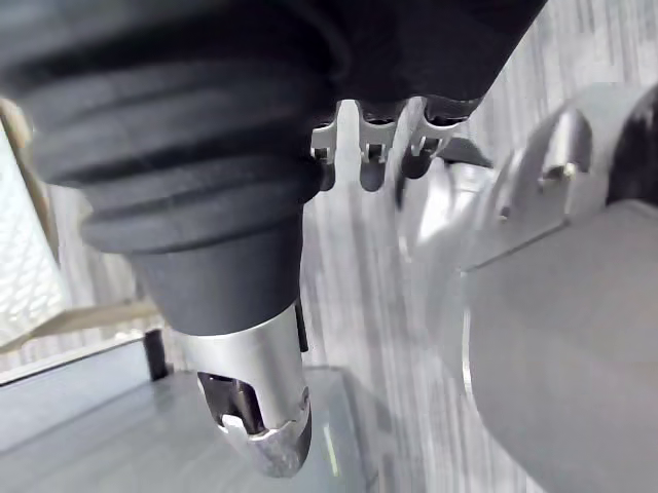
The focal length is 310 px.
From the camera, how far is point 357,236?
1.949 ft

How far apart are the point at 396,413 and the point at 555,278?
586 millimetres

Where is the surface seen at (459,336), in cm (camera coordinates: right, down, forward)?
(7.0, 4.0, 15.8)

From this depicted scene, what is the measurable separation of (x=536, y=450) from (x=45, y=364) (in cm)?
81.5

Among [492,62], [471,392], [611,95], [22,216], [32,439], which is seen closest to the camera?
[492,62]

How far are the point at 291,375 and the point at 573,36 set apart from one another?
630mm

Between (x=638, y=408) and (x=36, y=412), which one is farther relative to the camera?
(x=36, y=412)

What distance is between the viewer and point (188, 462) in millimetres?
420

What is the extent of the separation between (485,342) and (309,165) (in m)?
0.12

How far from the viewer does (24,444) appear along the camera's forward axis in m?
0.54

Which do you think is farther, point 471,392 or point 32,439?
point 32,439

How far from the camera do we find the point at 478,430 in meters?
0.55

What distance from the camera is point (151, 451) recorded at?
0.47m

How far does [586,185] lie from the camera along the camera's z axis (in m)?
0.09

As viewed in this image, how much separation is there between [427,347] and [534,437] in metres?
0.43

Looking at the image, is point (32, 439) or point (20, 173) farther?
point (32, 439)

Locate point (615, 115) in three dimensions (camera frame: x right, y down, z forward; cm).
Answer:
(8.6, -4.1, 8.9)

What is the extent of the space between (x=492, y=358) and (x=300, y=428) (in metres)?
0.09

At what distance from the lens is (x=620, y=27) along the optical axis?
419 mm

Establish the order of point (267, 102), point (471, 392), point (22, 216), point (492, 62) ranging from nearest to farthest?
1. point (267, 102)
2. point (492, 62)
3. point (471, 392)
4. point (22, 216)

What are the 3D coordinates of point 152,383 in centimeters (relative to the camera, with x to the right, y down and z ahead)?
(-42.8, 32.1, 78.4)

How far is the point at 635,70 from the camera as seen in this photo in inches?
16.45

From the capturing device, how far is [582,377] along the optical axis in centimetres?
9.3
